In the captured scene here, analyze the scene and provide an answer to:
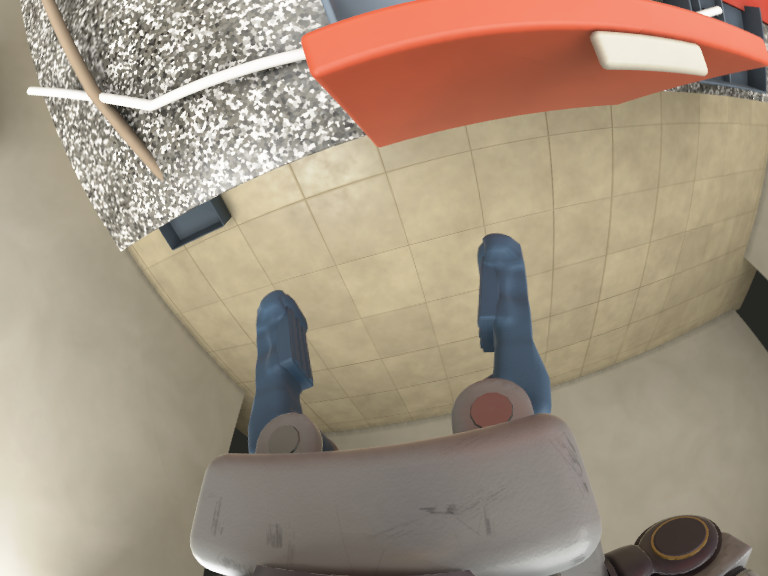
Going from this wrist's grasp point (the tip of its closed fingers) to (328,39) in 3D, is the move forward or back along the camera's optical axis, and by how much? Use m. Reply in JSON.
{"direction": "back", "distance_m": 0.074}

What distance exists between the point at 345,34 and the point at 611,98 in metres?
0.164

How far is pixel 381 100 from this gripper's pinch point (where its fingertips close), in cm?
6.8

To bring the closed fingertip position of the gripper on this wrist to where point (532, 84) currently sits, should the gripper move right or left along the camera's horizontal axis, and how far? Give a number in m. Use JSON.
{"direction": "right", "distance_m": 0.054}

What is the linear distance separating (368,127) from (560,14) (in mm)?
83

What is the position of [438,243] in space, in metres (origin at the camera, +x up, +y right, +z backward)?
(0.170, 0.209, -1.177)

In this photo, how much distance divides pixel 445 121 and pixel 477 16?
0.096 metres

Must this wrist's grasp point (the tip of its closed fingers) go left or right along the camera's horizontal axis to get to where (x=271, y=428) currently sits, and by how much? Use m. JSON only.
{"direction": "left", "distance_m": 0.030}

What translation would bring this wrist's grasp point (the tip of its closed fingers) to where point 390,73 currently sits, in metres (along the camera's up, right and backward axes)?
(0.048, 0.001, 0.062)

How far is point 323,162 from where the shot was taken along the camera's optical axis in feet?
3.204

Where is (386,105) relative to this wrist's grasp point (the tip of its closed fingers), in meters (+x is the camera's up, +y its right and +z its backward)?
(0.056, 0.000, 0.036)

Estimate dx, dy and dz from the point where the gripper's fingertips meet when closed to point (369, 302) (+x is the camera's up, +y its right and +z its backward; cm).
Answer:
(-6.4, -6.3, -122.7)

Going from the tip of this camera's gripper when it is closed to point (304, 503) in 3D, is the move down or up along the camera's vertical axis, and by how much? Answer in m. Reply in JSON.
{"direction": "down", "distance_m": 0.037}

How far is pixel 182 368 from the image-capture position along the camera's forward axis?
1.344 metres

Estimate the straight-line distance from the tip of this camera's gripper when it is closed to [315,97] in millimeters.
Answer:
232

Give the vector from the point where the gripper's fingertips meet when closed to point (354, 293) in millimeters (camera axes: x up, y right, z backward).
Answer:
(-25, -125, -1196)

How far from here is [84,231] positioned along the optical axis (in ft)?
2.915

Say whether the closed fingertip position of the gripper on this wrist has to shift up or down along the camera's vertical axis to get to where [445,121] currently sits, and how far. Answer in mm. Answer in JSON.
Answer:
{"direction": "up", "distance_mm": 80}

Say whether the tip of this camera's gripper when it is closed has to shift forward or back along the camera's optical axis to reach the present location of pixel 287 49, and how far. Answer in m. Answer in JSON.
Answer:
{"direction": "forward", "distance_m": 0.100}

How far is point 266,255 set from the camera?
3.916ft
